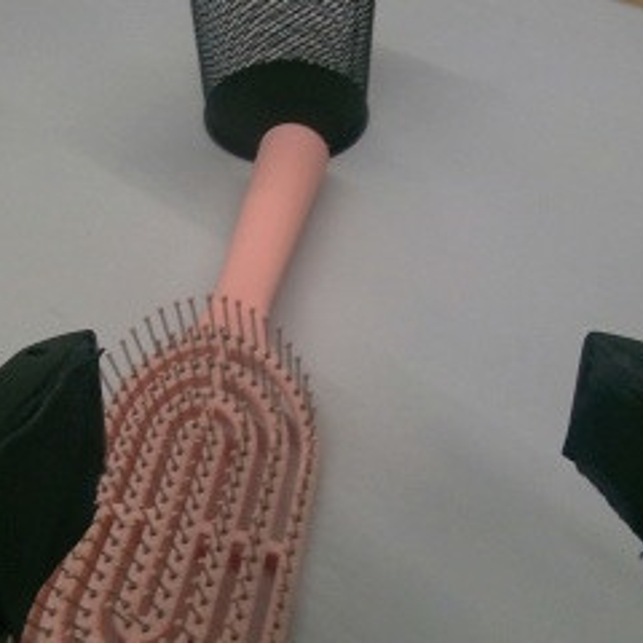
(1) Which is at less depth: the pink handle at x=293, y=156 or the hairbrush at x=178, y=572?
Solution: The pink handle at x=293, y=156 and the hairbrush at x=178, y=572 differ in depth, and the closer of them is the hairbrush.
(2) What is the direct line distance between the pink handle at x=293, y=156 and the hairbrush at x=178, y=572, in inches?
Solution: The pink handle at x=293, y=156 and the hairbrush at x=178, y=572 are 6 in apart.
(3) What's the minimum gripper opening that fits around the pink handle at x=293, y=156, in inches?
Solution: The pink handle at x=293, y=156 is approximately 1 in in width.
